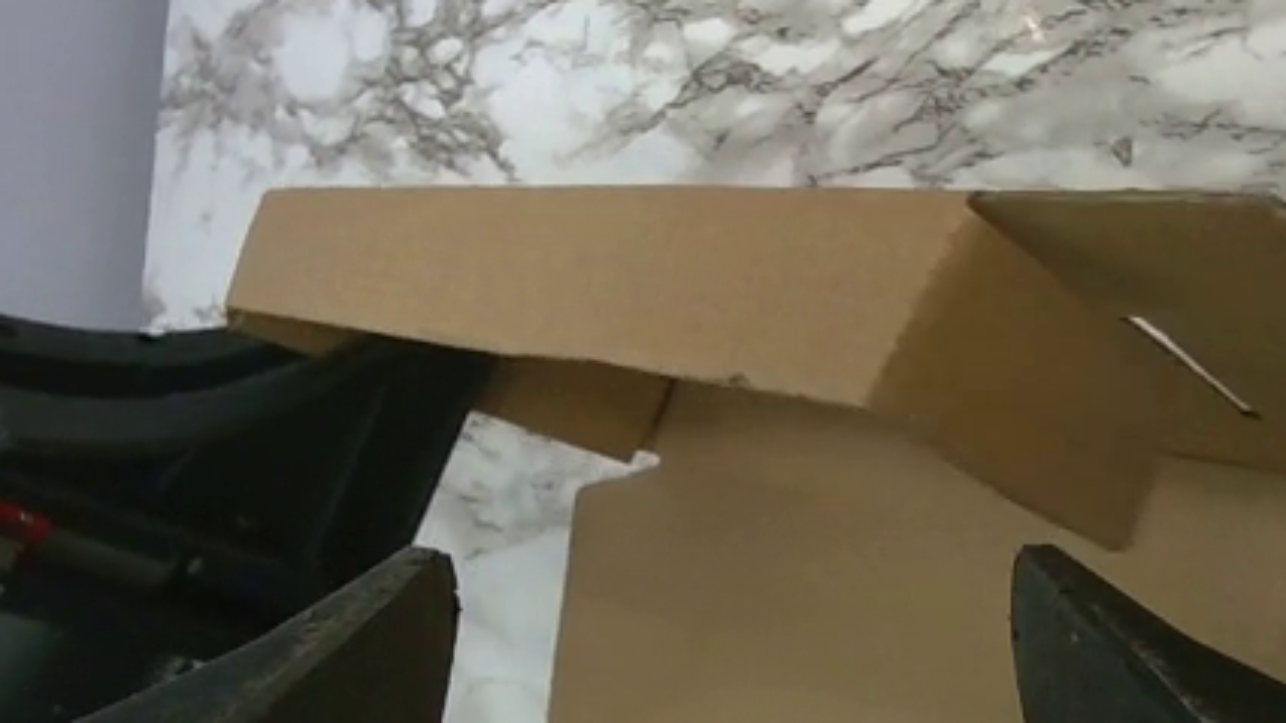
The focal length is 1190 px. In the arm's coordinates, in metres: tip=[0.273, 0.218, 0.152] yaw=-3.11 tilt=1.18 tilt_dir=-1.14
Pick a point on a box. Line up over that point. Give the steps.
Box: at (885, 391)
Spot straight below the gripper: (1200, 582)
Error right in the image ≈ 0.021 m (measured parallel to the ground, though from here the point appears left of the landing spot)
Error up in the image ≈ 0.021 m
Image right, in the arm's axes = (cos(yaw), sin(yaw)) = (cos(-3.11), sin(-3.11)) = (-1.000, -0.032)
Image up, in the arm's axes = (-sin(yaw), cos(yaw)) = (0.032, -1.000)
Move = error right × image right + error up × image up = 0.021 × (-1.000, -0.032) + 0.021 × (0.032, -1.000) = (-0.020, -0.022) m
Target = tip + move = (0.273, 0.218) + (-0.020, -0.022) = (0.253, 0.196) m
Length of the move = √((-0.020)² + (-0.022)²) = 0.030 m
Lined up to begin with (within 0.02 m)? 0.030 ≥ 0.02, so no
